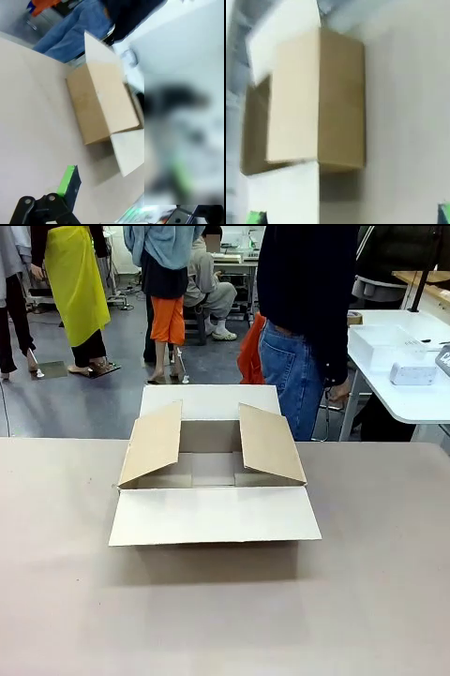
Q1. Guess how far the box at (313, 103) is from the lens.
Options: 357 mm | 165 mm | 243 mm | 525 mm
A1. 525 mm

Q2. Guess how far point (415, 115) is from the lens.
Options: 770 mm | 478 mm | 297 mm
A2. 478 mm

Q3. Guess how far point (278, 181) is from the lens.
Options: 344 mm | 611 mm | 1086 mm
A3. 611 mm

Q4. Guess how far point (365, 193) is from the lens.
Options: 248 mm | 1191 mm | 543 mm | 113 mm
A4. 543 mm

